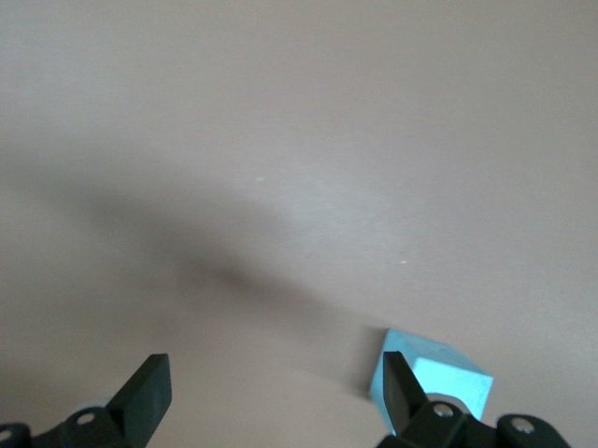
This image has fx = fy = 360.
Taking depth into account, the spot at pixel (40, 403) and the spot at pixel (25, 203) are 15.6 centimeters apart.
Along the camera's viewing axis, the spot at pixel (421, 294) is 30.4 centimeters out.
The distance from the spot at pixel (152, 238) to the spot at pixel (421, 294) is 22.4 centimeters.
